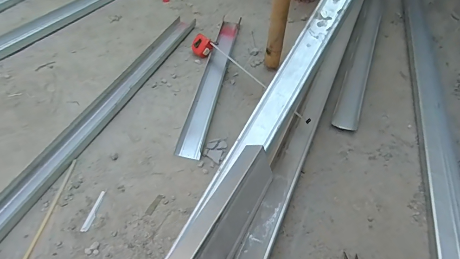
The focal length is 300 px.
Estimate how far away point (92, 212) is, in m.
0.710
